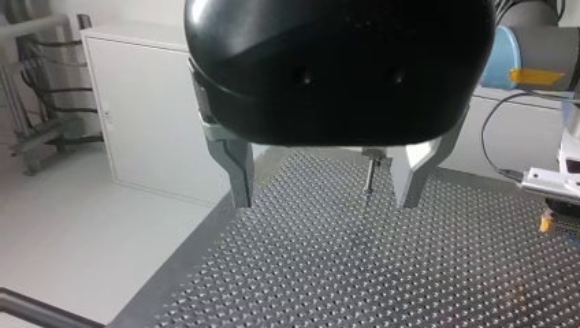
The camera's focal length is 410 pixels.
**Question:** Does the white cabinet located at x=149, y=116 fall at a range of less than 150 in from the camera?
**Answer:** Yes

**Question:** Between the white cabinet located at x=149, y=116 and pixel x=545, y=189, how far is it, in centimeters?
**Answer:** 154.0 cm

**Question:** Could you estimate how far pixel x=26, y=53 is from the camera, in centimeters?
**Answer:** 194.5 cm

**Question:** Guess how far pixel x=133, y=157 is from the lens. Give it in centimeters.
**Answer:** 188.0 cm

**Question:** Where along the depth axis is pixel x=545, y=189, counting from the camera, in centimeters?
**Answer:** 50.5 cm

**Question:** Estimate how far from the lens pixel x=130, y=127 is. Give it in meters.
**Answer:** 1.790 m

